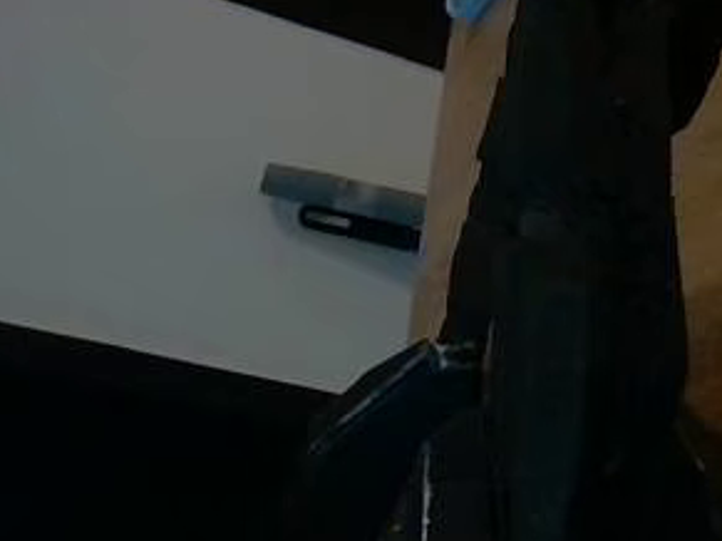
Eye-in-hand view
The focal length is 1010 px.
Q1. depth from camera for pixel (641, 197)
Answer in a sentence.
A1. Pixel (641, 197) is at a depth of 0.082 metres.

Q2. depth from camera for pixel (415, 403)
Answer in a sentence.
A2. Pixel (415, 403) is at a depth of 0.122 metres.

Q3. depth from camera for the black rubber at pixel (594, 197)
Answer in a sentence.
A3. The black rubber at pixel (594, 197) is at a depth of 0.081 metres.

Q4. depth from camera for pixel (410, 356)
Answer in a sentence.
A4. Pixel (410, 356) is at a depth of 0.124 metres.

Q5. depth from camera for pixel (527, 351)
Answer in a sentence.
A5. Pixel (527, 351) is at a depth of 0.074 metres.

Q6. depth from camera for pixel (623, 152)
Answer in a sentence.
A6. Pixel (623, 152) is at a depth of 0.085 metres.

